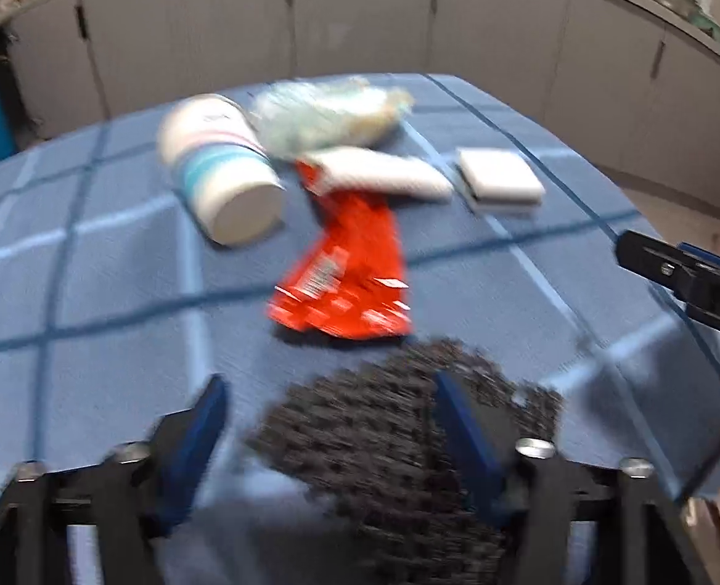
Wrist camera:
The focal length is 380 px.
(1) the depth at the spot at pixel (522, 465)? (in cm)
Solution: 7.1 centimeters
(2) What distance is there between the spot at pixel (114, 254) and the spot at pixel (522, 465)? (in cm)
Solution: 25.4 centimeters
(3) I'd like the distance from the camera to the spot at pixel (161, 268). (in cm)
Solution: 21.0 centimeters
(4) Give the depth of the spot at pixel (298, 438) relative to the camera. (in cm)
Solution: 12.4 centimeters
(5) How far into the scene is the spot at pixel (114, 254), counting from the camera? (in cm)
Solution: 21.6 centimeters
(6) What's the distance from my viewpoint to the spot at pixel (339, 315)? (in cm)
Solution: 18.3 centimeters
